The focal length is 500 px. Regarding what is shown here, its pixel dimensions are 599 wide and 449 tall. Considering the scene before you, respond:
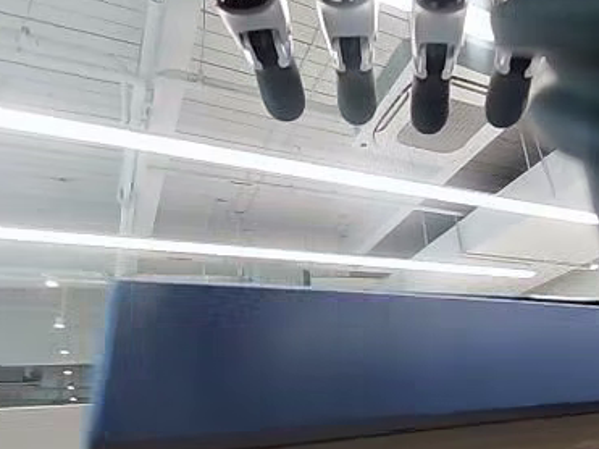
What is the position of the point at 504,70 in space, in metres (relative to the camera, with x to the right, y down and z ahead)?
(0.071, -0.054, 0.168)

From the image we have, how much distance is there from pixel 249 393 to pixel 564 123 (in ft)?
0.375

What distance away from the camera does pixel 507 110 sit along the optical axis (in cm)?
18.4

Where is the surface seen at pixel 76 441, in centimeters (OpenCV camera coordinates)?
(-7.2, 7.1, 17.8)

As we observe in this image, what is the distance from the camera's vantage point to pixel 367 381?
0.159 m

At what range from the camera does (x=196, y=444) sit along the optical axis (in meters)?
0.136

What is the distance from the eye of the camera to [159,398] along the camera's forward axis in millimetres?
139

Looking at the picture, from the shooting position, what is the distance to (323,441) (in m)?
0.147

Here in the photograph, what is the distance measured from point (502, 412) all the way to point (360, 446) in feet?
0.192

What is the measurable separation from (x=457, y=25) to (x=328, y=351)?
11.0 centimetres

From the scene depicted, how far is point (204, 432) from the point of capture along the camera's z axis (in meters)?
0.137

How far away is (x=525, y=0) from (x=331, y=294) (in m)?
0.125

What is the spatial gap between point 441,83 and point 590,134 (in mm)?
133

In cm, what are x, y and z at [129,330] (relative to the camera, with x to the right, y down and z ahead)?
(-4.5, 2.9, 14.4)

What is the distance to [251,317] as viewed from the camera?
158 millimetres

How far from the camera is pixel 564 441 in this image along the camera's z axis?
0.159 metres

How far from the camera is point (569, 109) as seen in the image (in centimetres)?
6.1
